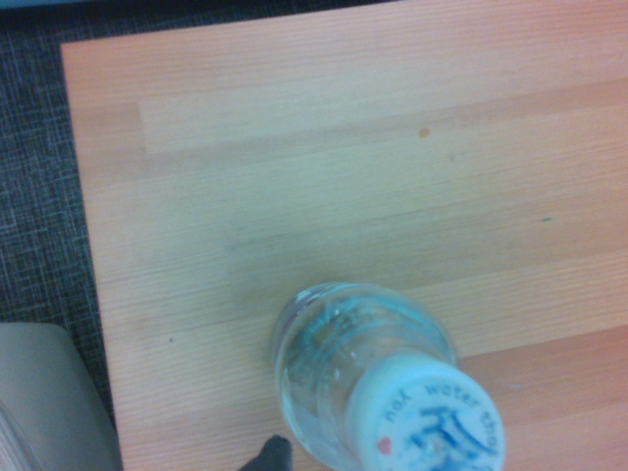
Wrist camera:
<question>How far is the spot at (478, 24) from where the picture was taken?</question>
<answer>371 millimetres</answer>
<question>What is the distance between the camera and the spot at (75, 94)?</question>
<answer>338 millimetres</answer>
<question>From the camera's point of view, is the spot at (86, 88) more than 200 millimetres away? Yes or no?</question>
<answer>yes</answer>
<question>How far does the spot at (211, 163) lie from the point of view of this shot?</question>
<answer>341 millimetres</answer>
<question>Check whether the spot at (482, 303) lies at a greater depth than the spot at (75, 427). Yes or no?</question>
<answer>no</answer>
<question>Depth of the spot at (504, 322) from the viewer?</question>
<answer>347 millimetres</answer>
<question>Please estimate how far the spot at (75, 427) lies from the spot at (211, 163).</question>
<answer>391 millimetres</answer>
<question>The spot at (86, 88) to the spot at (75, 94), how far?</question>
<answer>7 millimetres</answer>
